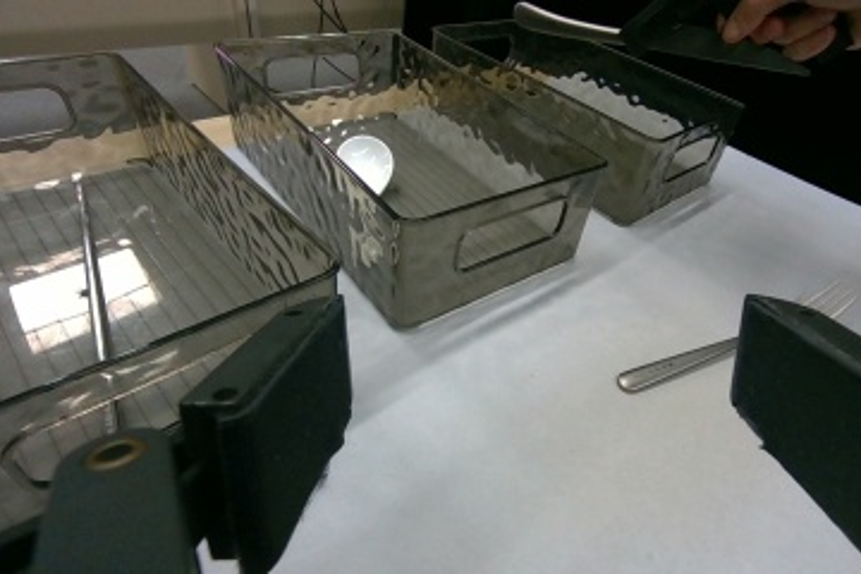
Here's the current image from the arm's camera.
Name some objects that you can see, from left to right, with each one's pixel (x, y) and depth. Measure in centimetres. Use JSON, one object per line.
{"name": "long metal utensil", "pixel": [94, 290], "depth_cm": 27.2}
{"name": "clear gray plastic bin", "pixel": [484, 197], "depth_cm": 41.4}
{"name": "clear gray plastic bin", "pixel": [661, 137], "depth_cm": 52.2}
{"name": "silver metal fork", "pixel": [835, 297], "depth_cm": 39.3}

